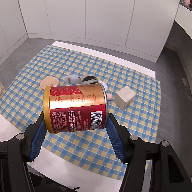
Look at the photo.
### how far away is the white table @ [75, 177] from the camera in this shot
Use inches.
10.0 in or so.

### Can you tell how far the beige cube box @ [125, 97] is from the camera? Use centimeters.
The camera is 34.2 cm from the beige cube box @ [125, 97].

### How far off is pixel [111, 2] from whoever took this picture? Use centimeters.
79.0 cm.

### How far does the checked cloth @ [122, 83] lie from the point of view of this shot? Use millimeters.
Somewhere near 435 mm.

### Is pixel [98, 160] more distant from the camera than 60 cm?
No.

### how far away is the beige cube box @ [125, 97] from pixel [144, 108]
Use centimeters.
Around 10.5 cm.

